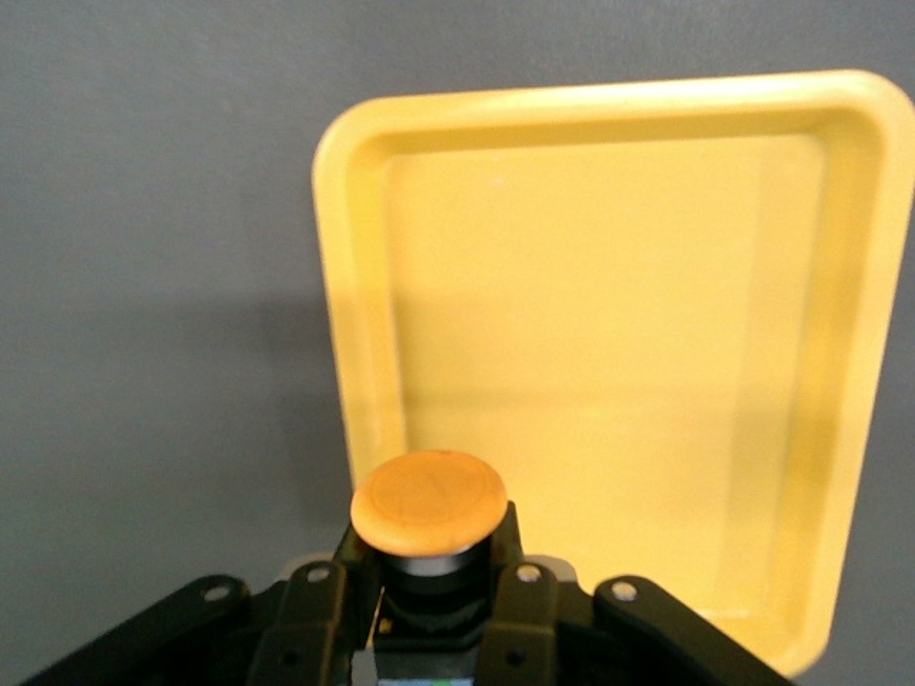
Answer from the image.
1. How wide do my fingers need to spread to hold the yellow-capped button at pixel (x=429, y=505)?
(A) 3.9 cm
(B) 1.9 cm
(A) 3.9 cm
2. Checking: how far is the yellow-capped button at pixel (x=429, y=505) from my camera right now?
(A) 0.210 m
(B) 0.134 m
(B) 0.134 m
